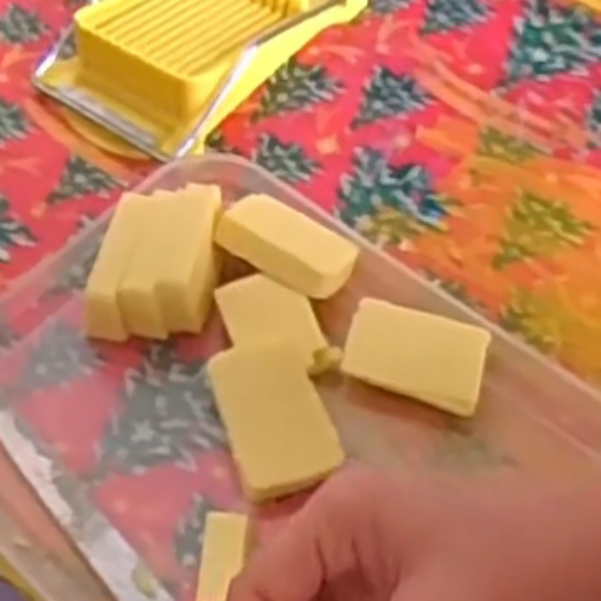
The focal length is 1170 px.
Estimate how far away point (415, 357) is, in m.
0.555
